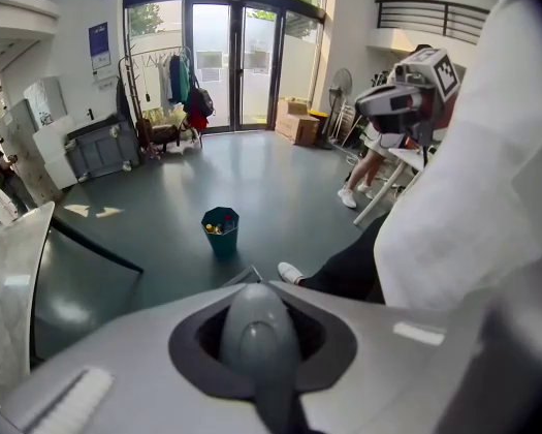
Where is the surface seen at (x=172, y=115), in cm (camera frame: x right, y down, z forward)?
(-150.7, -160.3, 186.7)

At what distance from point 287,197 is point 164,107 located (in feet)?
6.533

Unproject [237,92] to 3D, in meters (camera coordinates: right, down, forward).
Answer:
(-0.528, -2.175, 2.212)

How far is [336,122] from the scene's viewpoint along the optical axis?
2.764 m

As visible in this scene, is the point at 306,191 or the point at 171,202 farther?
the point at 306,191

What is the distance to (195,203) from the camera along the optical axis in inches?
51.45

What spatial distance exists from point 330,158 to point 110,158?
325.9 cm

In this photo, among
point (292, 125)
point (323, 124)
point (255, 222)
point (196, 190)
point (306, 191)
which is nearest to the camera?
point (255, 222)

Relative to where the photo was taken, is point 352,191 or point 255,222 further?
point 352,191

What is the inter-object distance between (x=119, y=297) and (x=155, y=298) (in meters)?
0.268

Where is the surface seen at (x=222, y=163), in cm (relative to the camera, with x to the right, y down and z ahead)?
(-60.9, -67.8, 184.4)

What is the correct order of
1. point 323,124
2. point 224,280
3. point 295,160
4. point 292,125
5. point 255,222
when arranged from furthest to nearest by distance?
point 323,124
point 292,125
point 295,160
point 255,222
point 224,280

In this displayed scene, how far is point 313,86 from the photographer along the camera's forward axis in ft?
8.589

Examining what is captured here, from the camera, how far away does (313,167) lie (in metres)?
2.041

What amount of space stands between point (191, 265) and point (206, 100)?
87.34 inches

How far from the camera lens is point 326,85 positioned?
2.446 m

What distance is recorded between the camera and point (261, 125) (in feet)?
9.385

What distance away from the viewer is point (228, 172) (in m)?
1.717

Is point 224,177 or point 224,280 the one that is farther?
point 224,177

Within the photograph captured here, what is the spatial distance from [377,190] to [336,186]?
2.200 ft

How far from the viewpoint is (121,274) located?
75.3 centimetres

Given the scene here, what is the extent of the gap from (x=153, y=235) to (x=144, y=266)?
0.882 feet

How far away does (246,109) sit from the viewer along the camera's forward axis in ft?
8.210
